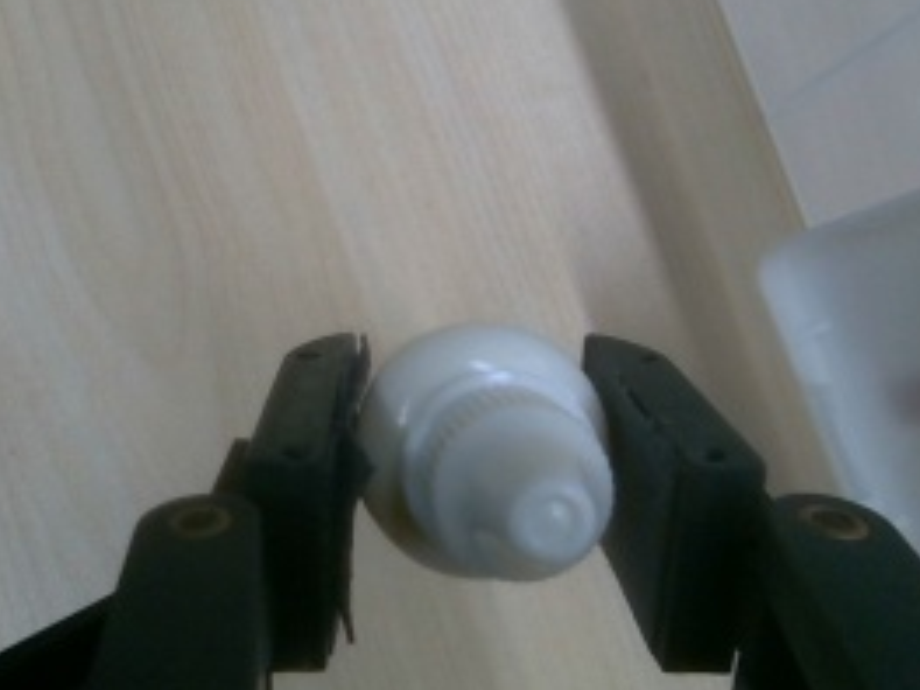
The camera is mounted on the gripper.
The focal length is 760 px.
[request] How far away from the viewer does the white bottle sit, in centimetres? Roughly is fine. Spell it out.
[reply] Seven centimetres.
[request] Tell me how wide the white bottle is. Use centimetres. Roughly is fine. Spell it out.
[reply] Three centimetres.
